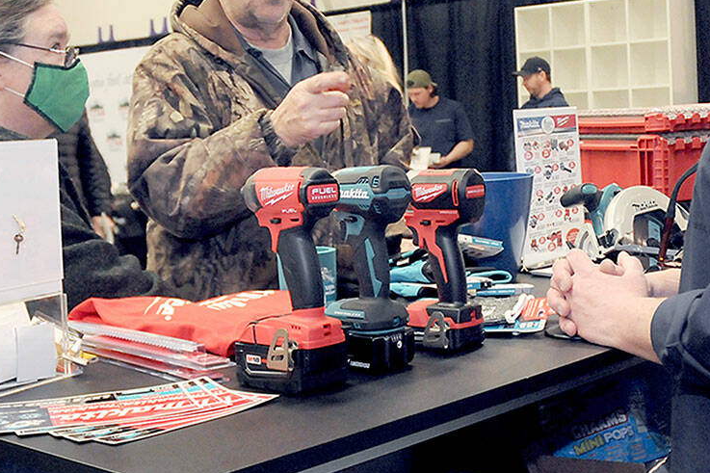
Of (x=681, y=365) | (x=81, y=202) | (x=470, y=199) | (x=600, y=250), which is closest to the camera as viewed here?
(x=681, y=365)

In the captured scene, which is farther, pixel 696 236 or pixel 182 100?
pixel 182 100

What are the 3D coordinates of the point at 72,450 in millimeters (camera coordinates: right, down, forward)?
(-300, 227, 1136)

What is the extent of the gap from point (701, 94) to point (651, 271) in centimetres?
565

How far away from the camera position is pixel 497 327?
1.61 metres

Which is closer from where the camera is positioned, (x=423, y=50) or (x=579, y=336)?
(x=579, y=336)

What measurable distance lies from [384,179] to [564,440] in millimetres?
732

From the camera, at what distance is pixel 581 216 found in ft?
7.26

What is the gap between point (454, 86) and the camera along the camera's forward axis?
8170 millimetres

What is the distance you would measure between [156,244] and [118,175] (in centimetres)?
776

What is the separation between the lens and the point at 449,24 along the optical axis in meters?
8.08

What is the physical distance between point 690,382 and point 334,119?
841mm

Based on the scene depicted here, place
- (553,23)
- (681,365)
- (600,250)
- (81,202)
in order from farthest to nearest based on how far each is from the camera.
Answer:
(553,23)
(81,202)
(600,250)
(681,365)

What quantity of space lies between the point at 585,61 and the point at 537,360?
6393mm

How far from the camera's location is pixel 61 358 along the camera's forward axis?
1527 millimetres

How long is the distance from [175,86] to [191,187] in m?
0.23

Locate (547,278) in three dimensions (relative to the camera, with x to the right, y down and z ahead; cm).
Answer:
(38, 8, 204)

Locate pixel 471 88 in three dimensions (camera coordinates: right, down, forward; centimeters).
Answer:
(92, -117, 807)

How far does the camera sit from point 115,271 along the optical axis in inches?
71.1

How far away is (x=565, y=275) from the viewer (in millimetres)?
1514

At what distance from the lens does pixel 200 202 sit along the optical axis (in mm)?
1931

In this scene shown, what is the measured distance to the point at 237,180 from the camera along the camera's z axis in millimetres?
1885

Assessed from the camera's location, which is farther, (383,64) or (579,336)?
(383,64)
